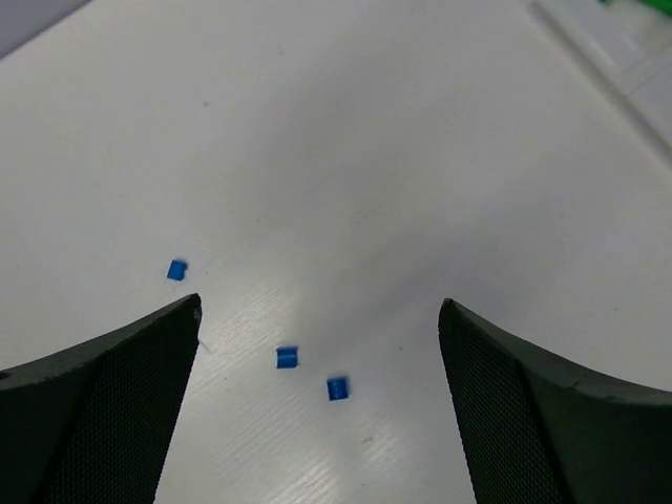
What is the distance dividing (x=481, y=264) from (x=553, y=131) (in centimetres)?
13.6

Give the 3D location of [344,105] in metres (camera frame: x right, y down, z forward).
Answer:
(0.009, -0.131, 0.361)

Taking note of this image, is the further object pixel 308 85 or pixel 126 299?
pixel 308 85

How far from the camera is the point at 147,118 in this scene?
35.9 cm

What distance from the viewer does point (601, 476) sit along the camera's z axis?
0.199ft

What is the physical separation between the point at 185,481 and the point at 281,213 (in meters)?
0.229

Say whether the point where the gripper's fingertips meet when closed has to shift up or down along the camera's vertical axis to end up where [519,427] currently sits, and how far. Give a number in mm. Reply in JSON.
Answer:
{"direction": "down", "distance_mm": 18}

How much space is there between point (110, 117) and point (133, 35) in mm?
80

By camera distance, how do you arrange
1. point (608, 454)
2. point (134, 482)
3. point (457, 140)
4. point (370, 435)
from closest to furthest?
point (608, 454) < point (134, 482) < point (370, 435) < point (457, 140)

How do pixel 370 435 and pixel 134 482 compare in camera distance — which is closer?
pixel 134 482

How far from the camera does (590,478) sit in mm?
63

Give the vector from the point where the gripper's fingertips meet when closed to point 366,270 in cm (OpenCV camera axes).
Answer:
(3.3, -0.4, 19.5)

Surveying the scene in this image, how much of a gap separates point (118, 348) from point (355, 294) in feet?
0.843

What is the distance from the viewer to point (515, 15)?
14.60 inches

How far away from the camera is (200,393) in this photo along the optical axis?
33.2 cm

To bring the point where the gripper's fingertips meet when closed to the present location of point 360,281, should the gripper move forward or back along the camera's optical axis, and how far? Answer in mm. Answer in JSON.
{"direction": "forward", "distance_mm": 194}

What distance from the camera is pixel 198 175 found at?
353 millimetres

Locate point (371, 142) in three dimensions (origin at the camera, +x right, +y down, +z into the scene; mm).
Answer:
(32, -97, 357)

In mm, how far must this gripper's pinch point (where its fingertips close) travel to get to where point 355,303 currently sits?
194

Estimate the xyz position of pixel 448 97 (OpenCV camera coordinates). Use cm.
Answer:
(10.1, -13.9, 36.2)

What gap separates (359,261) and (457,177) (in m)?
0.112

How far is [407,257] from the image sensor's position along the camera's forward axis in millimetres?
345

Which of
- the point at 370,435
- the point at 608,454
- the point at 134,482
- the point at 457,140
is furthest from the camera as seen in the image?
the point at 457,140

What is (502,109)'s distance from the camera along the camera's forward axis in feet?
1.182

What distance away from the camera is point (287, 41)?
36.8cm

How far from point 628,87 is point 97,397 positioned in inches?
16.42
